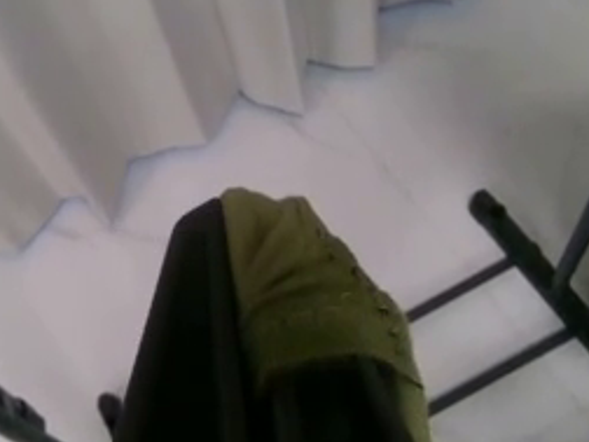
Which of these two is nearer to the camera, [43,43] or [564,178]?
[43,43]

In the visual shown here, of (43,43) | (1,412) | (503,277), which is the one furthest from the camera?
(503,277)

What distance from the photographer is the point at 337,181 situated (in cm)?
144.3

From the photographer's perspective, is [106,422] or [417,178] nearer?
[106,422]

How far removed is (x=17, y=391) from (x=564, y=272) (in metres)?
0.916

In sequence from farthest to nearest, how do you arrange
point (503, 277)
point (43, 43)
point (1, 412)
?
1. point (503, 277)
2. point (43, 43)
3. point (1, 412)

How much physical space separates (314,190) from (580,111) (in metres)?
0.499

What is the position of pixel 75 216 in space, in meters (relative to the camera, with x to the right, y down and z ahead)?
(-0.431, -0.010, 1.455)

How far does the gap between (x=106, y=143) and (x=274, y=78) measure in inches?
13.37

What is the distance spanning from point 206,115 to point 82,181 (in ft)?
0.891

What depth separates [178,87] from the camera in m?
1.348

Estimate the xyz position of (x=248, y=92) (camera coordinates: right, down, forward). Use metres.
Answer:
(-0.093, -0.253, 1.511)

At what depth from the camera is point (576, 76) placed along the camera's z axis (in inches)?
59.62

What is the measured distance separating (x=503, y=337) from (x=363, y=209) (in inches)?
12.79

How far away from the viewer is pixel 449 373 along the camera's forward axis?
1.246 m

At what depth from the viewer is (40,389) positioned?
127.6 centimetres

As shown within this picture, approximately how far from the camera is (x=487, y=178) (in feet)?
4.650

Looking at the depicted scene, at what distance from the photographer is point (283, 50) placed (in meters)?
1.382

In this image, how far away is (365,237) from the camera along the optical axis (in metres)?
1.378

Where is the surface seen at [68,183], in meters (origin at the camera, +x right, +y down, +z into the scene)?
(-0.421, -0.071, 1.376)

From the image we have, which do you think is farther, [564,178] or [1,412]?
[564,178]

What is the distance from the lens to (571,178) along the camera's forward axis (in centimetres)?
140.3

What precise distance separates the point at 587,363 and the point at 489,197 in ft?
1.008
